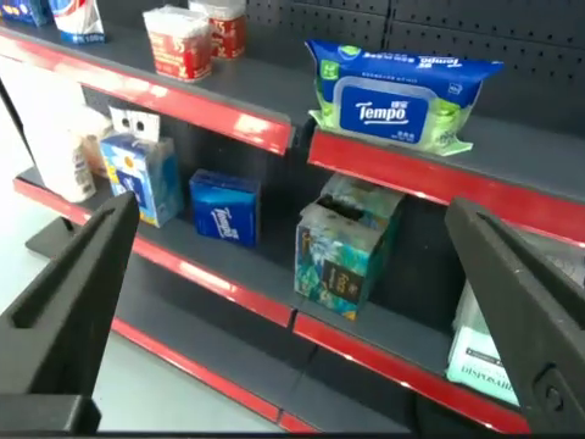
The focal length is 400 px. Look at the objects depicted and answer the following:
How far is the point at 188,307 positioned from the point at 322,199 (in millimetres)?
703

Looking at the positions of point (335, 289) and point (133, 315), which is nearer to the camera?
point (335, 289)

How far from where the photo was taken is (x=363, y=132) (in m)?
0.481

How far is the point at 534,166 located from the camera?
460 mm

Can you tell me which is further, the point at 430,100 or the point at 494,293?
the point at 430,100

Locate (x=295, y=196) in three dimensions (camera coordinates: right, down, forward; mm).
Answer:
(3, -55, 999)

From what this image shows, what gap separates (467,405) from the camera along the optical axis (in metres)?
0.665

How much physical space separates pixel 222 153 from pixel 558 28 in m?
0.721

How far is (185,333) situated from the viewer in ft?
3.807

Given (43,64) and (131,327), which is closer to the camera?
(43,64)

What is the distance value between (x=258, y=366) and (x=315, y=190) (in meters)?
0.514

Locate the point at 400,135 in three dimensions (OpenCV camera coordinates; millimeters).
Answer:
(120, -95, 465)

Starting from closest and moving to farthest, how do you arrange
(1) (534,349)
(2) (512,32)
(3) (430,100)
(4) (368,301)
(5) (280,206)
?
(1) (534,349)
(3) (430,100)
(2) (512,32)
(4) (368,301)
(5) (280,206)

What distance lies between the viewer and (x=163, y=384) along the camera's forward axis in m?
1.217

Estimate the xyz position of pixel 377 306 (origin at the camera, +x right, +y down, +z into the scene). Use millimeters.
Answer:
(162, 171, 792)

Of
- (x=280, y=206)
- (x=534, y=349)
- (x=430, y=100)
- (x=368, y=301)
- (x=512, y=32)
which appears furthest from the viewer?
(x=280, y=206)

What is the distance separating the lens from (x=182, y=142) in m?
1.080

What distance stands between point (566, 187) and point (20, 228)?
2100mm

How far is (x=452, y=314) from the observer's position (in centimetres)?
78.8

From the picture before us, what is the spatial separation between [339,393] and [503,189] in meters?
0.782

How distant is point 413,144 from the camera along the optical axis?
0.467 meters

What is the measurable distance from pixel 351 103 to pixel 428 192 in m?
0.134

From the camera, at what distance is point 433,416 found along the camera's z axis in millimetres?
978
